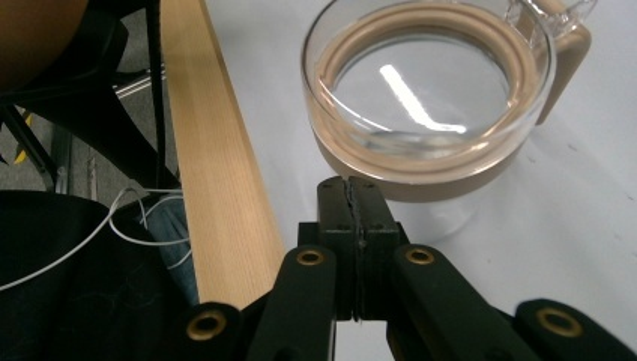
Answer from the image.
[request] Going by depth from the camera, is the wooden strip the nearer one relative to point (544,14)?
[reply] nope
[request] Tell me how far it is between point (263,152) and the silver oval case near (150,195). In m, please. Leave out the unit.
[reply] can't see any silver oval case
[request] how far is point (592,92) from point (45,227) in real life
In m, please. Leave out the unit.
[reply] 0.392
